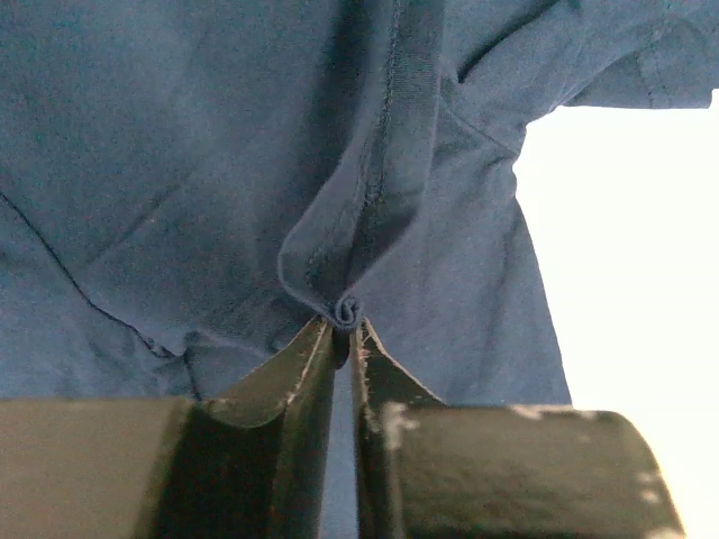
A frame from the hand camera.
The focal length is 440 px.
Estimate depth: point (335,265).
a. 16.7cm
b. 34.2cm
a

What's the depth to point (382,276)?
a. 17.7cm
b. 8.2cm
a

Guess how far point (465,505) is from the lens.
a. 5.9cm
b. 2.9cm
c. 11.9cm
b

quick q: point (465,218) under 11cm from the cam?
a. Yes
b. No
b

What distance is point (629,274) from the camera at?
a. 50.1cm
b. 20.9cm
c. 13.5cm
d. 32.3cm
b

Please estimate how far point (465,218) lies from point (382,276).
a. 19.6cm
b. 9.0cm
c. 4.1cm
c

